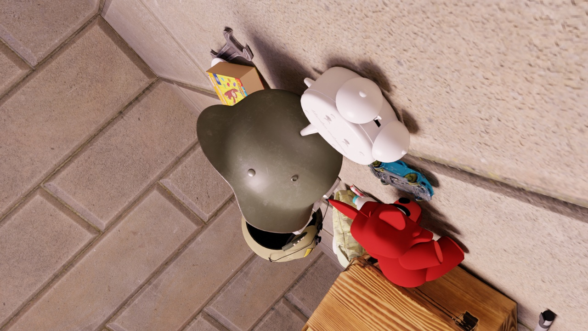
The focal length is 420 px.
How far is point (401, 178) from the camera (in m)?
0.581
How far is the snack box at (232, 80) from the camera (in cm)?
85.2
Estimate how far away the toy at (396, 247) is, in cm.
69.2
